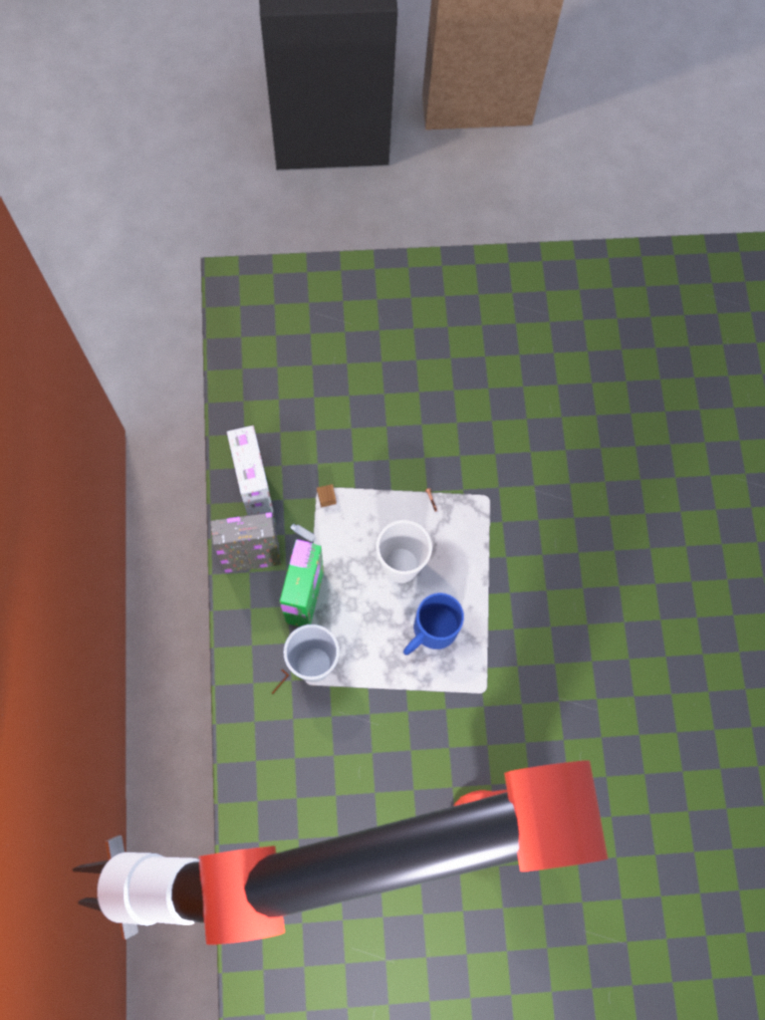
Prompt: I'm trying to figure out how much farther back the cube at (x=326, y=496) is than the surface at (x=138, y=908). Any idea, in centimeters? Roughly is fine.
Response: 55

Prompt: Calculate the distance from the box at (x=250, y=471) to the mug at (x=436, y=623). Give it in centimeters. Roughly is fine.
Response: 37

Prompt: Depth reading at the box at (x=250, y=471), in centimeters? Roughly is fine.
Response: 155

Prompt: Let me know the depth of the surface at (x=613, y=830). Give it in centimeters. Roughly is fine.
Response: 160

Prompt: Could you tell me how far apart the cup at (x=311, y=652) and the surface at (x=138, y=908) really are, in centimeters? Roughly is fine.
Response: 56

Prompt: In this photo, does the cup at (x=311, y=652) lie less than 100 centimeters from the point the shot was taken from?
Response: Nope.

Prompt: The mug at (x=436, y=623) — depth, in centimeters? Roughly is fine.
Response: 168

